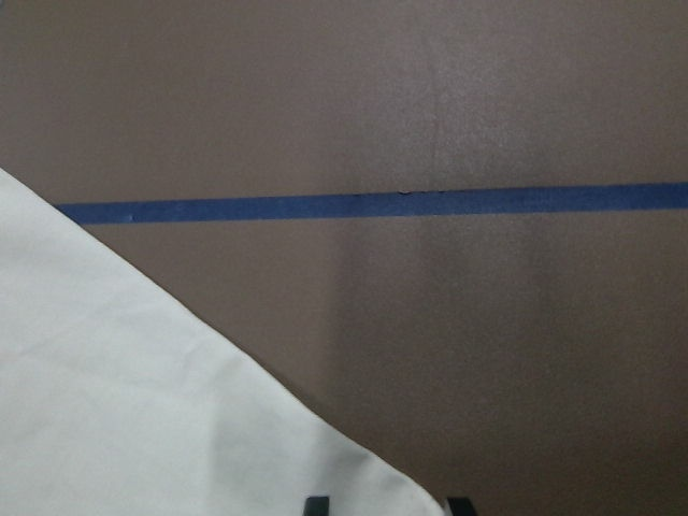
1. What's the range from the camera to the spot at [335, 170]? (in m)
around 0.201 metres
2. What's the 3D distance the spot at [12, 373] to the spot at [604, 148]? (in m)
around 0.246 metres
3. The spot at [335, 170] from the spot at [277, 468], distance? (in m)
around 0.113 metres
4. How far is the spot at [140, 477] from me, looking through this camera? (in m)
around 0.177 metres
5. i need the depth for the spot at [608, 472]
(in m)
around 0.152 metres
